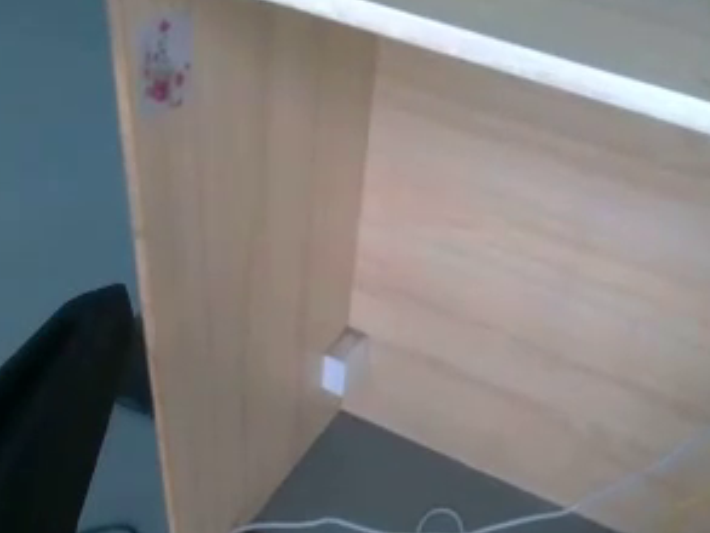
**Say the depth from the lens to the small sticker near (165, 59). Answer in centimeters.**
67.5 cm

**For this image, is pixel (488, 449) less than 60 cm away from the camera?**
No

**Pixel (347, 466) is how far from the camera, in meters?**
1.362 m

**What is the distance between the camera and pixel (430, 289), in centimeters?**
119.8 cm

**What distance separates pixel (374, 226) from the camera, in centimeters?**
118.0 cm

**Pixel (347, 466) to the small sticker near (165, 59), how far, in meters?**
0.869 m

